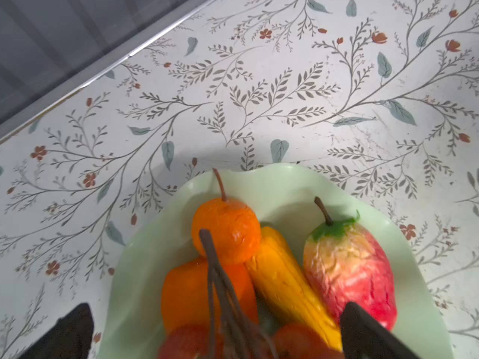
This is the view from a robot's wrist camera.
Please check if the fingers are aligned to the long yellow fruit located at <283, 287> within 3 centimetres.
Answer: No.
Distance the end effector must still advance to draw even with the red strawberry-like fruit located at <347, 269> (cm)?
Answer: 5.0 centimetres.
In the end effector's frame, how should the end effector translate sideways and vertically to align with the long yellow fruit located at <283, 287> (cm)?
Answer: Right by 5.1 centimetres and down by 6.5 centimetres.
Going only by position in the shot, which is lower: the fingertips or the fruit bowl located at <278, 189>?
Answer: The fingertips.
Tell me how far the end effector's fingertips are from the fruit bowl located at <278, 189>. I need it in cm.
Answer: 12.3 centimetres.
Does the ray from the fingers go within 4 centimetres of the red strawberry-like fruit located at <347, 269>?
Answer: No.
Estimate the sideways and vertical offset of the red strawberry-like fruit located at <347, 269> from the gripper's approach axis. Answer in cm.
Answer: Right by 8.2 centimetres and down by 2.9 centimetres.
